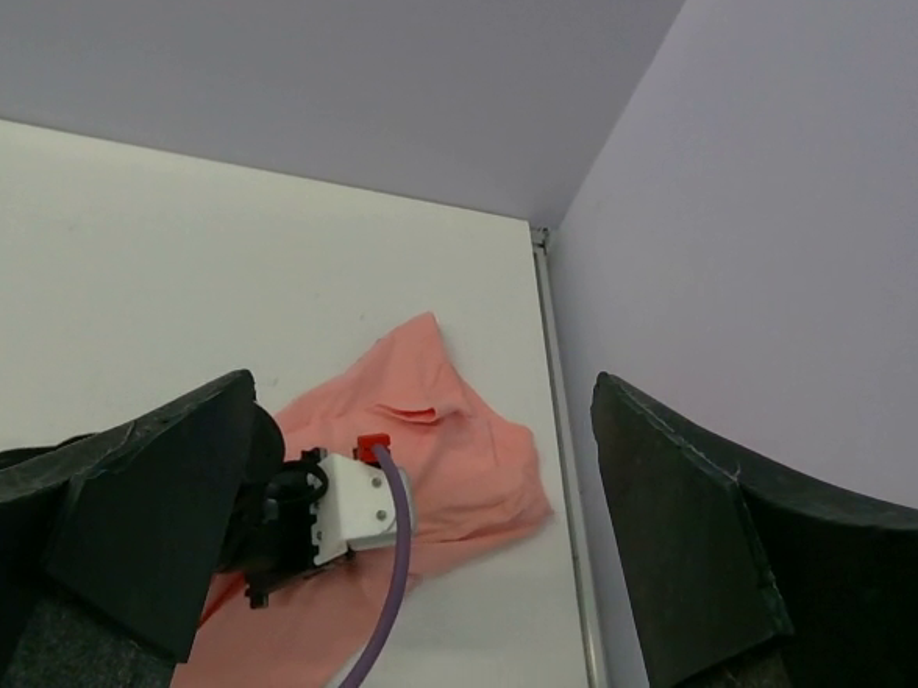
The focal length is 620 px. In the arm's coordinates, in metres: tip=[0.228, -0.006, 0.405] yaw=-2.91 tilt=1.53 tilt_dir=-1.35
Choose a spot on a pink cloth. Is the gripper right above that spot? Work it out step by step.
Pink cloth: pixel (470, 462)
Spot straight below the gripper: (311, 646)
Error right in the image ≈ 0.126 m
Error up in the image ≈ 0.159 m
Image right, in the arm's axes = (cos(yaw), sin(yaw)) = (cos(-2.91), sin(-2.91)) = (-0.973, -0.230)
Image up, in the arm's axes = (-sin(yaw), cos(yaw)) = (0.230, -0.973)
Move = error right × image right + error up × image up = 0.126 × (-0.973, -0.230) + 0.159 × (0.230, -0.973) = (-0.086, -0.184) m
Goal = tip + move = (0.228, -0.006) + (-0.086, -0.184) = (0.142, -0.190) m
Length of the move = √((-0.086)² + (-0.184)²) = 0.203 m
Lined up (within 0.02 m)? 0.203 ≥ 0.02, so no
